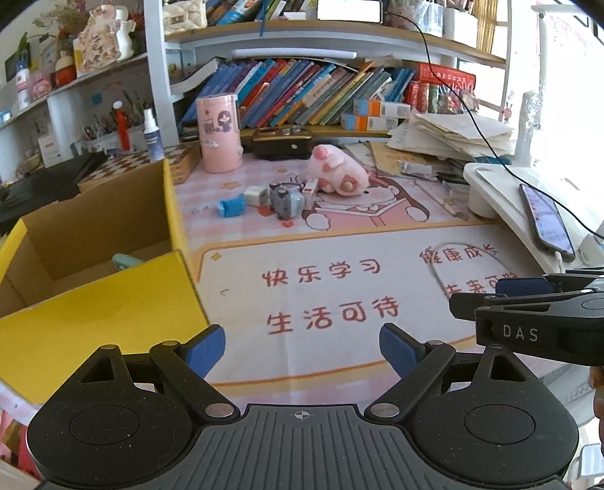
Who is nearer to the camera, the pink plush pig at (338, 175) or the spot at pixel (76, 325)?
Answer: the spot at pixel (76, 325)
Which is further off, the yellow cardboard box at (106, 313) or the pink cylinder at (220, 134)?
Answer: the pink cylinder
How far is the white cube-shaped plug at (256, 196) from where the picture was taken?
Answer: approx. 416 millimeters
Give me the depth of the grey gadget at (288, 202).
Answer: approx. 379 millimeters
From where this photo was taken, how far away is the small white-and-red box at (310, 190)?
Answer: approx. 414 millimeters
